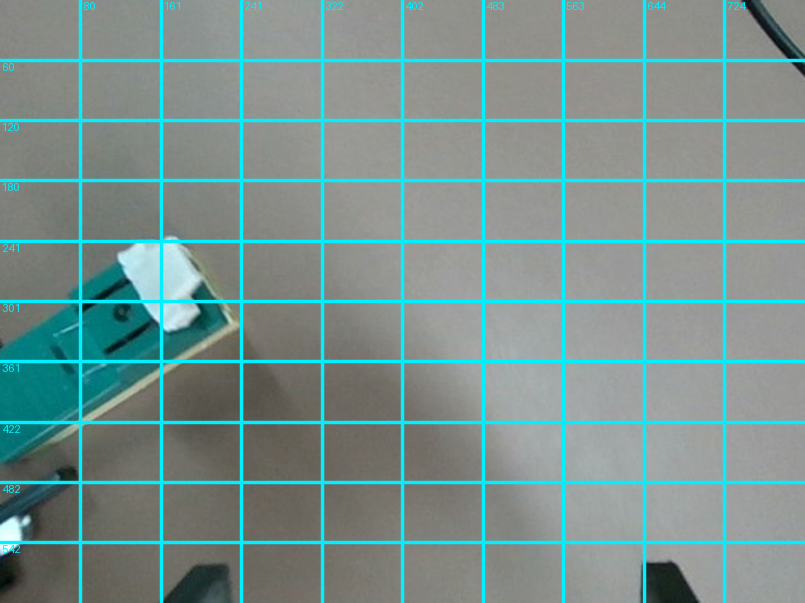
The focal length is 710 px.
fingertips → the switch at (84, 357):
229mm
